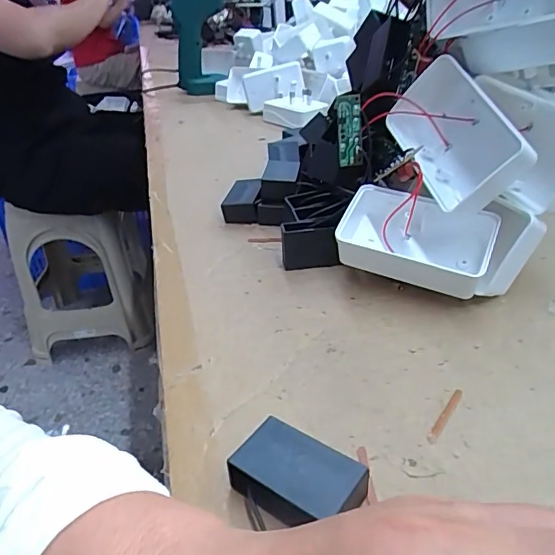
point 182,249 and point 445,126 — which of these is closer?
point 445,126

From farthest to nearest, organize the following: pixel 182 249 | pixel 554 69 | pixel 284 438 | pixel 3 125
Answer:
1. pixel 3 125
2. pixel 182 249
3. pixel 554 69
4. pixel 284 438

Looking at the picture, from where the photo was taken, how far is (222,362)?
0.883ft

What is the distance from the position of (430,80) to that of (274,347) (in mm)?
195

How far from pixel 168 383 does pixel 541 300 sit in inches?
8.88

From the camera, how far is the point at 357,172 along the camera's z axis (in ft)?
1.146

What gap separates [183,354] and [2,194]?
4.041 feet

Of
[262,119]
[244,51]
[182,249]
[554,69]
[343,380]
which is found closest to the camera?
[343,380]

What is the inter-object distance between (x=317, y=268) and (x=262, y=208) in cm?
8.9

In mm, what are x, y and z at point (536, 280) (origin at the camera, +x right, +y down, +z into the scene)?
(169, 2, 324)

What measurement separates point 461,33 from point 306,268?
178mm

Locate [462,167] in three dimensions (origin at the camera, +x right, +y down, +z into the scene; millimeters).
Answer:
(117, -69, 314)

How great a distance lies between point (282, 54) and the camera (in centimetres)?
75.8

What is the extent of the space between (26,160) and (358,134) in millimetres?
1086

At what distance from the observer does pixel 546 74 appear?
313 millimetres

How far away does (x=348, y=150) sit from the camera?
1.103 feet

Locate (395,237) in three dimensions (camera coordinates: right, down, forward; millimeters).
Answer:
(79, -26, 331)

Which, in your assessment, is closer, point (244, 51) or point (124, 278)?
point (244, 51)

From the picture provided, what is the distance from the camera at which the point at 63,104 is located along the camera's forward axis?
112.5 cm

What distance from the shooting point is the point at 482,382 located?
0.246 meters

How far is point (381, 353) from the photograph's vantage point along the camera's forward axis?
0.879 ft

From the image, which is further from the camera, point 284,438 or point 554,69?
point 554,69

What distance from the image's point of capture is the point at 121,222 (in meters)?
1.463
